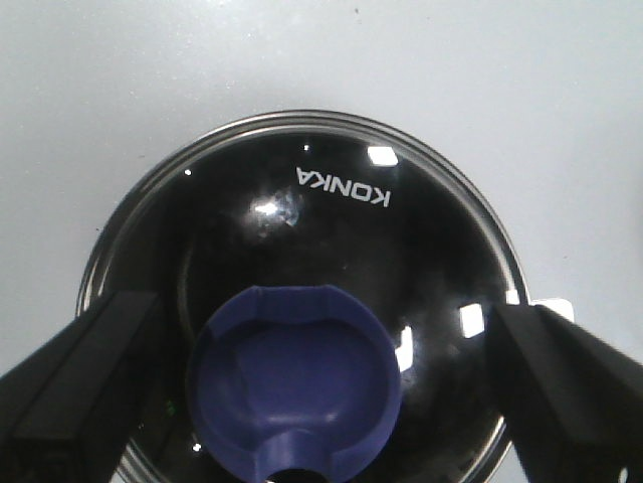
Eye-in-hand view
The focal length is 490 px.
The estimated depth of the surface at (x=621, y=120) from the camera is 0.264 meters.
In camera coordinates, the surface at (x=214, y=78) has a depth of 0.271 meters.
Of the surface at (x=464, y=100) and the surface at (x=455, y=391), the more distant from the viewpoint is the surface at (x=464, y=100).
From the viewpoint of this photo, the surface at (x=74, y=54) is 0.273 meters away.
